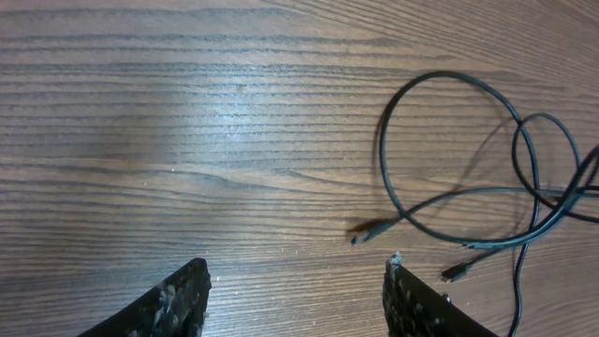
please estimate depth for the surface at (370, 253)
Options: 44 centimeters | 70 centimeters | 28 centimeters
28 centimeters
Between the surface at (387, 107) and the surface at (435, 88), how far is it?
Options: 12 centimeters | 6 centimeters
6 centimeters
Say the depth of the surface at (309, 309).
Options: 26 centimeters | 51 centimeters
26 centimeters
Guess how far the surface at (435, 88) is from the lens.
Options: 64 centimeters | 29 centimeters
29 centimeters
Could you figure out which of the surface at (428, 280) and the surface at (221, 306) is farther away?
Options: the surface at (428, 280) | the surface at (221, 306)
the surface at (428, 280)
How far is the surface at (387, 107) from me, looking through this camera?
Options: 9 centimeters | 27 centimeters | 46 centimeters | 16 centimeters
27 centimeters
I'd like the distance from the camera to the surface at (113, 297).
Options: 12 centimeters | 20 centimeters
20 centimeters
